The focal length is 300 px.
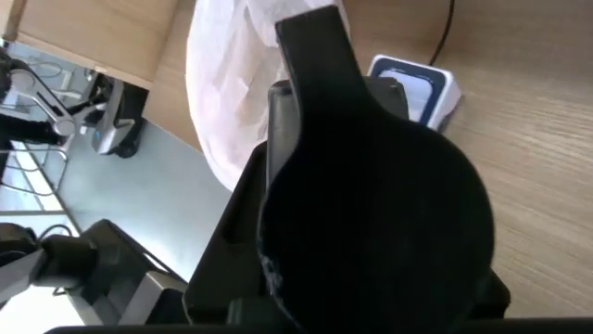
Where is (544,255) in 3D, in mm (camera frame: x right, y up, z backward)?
(235, -84, -283)

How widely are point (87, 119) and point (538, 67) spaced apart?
2284mm

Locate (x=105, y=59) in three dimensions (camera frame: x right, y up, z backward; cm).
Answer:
(-42.2, 23.6, -66.5)

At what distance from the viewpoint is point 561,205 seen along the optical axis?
281 millimetres

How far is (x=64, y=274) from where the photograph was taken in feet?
1.581

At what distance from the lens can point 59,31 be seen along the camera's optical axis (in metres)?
0.588

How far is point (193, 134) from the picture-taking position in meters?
0.595

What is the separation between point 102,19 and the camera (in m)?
0.624

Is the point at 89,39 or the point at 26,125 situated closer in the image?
the point at 89,39

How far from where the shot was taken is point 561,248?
277mm

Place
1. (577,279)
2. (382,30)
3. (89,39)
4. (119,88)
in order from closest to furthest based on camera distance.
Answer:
(577,279) → (382,30) → (89,39) → (119,88)

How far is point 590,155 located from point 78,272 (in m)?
0.693

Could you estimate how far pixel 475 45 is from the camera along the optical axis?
1.118 feet

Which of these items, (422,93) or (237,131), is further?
(237,131)

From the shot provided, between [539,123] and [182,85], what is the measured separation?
1.996ft

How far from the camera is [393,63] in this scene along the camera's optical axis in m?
0.364

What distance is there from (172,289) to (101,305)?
0.479 ft
